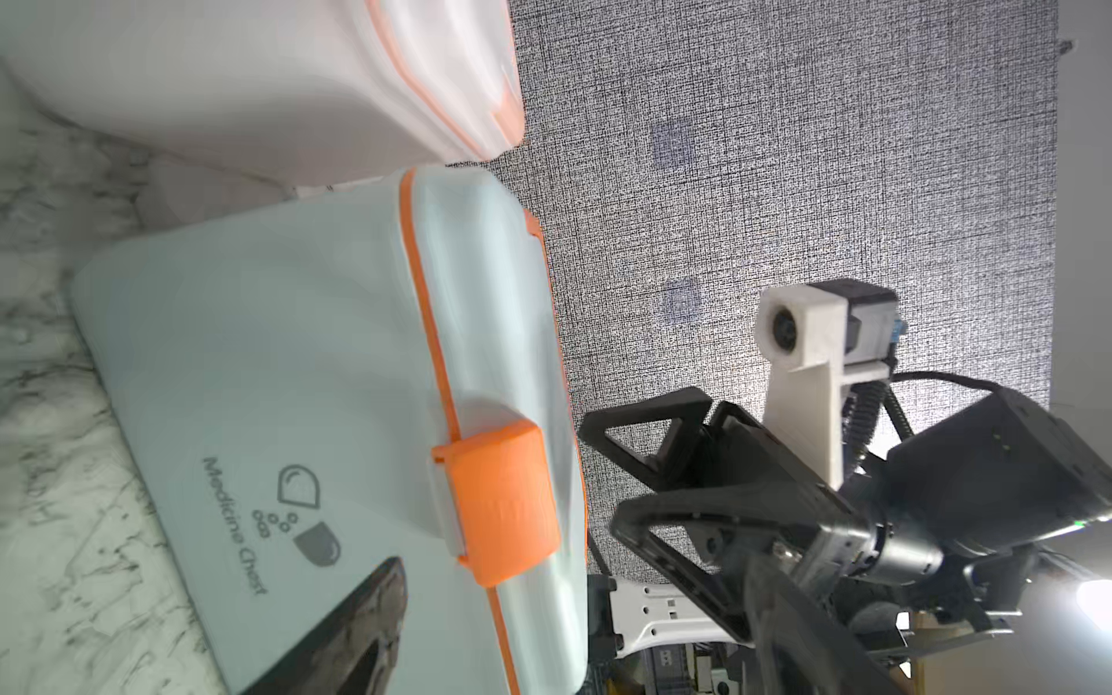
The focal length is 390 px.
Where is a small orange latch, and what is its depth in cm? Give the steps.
Location: (496, 464)
Opposite edges: (483, 432), (523, 572)
Apparent size = sqrt((523 - 483)^2 + (572 - 432)^2) = 146 px
Physical size: about 4.5 cm
Distance = focal length * physical size / apparent size = 390 * 4.5 / 146 = 12.0 cm
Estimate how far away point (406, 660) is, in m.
0.149
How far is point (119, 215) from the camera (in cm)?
15.1
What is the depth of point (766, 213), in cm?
62.4
